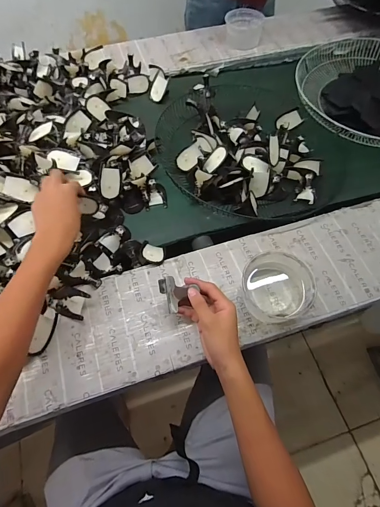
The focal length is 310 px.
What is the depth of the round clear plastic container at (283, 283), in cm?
53.0
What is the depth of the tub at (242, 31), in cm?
97.0
